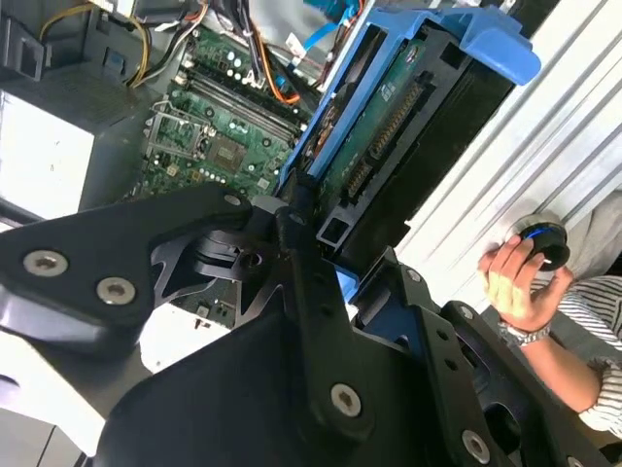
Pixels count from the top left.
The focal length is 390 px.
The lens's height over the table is 46 cm.
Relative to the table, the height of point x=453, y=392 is 41 cm.
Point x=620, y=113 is 0 cm above the table.
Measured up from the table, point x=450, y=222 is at 0 cm.
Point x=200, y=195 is 37 cm above the table.
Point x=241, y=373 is 42 cm above the table.
